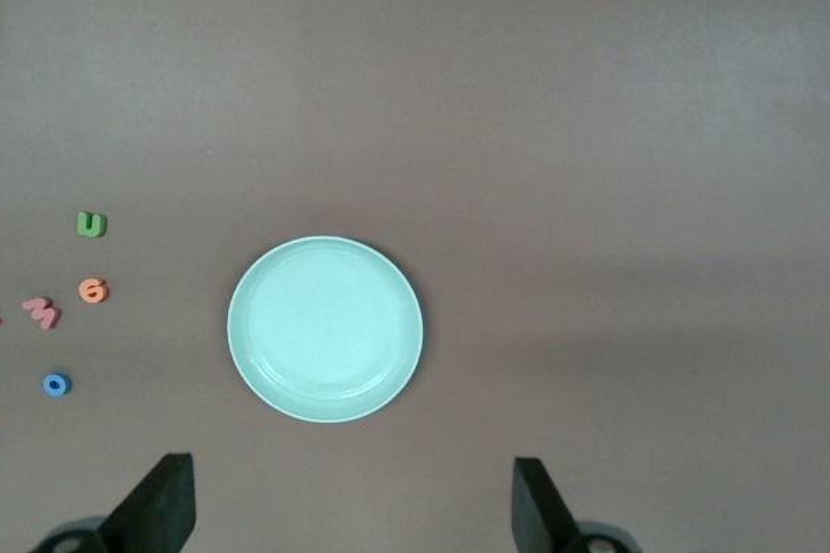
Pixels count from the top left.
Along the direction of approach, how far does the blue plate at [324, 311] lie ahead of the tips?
The blue plate at [324, 311] is 15.9in ahead.
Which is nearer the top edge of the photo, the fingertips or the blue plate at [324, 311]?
The blue plate at [324, 311] is nearer the top of the photo than the fingertips.
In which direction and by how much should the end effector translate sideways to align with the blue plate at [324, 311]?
2.3in left, more or less.
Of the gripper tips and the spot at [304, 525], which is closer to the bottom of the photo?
The spot at [304, 525] is closer to the bottom edge than the gripper tips.
